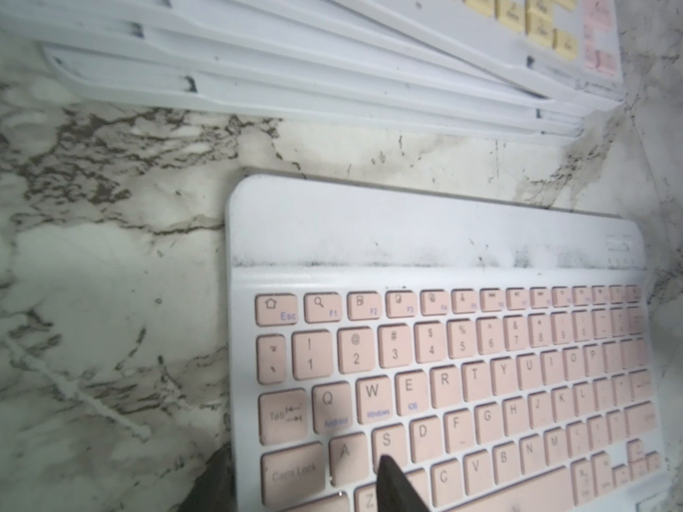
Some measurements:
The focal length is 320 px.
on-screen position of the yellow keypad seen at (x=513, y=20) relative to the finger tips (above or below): Above.
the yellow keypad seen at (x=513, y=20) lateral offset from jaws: 7.9cm to the right.
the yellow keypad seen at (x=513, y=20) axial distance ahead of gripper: 8.4cm.
